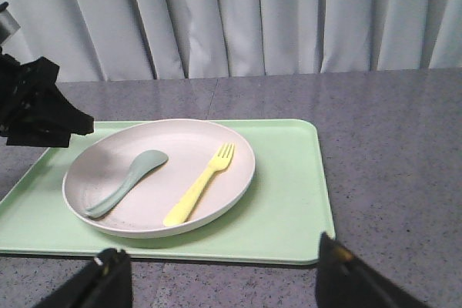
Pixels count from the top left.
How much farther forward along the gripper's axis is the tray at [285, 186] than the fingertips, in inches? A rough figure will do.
12 in
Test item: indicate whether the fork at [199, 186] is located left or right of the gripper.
Left
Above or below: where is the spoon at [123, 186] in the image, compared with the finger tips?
Above
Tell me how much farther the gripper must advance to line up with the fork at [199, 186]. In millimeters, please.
311 mm
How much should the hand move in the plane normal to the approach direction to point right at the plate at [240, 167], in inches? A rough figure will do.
1 in right, then 4 in down
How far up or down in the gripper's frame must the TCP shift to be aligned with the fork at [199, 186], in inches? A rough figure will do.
4 in down
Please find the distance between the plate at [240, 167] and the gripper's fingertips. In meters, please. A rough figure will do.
0.35 m
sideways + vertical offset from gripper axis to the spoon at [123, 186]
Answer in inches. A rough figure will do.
4 in left, then 4 in down
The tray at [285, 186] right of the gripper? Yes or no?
Yes
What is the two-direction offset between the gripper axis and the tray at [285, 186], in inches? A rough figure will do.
3 in right, then 4 in down
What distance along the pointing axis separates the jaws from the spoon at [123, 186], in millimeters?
323 mm
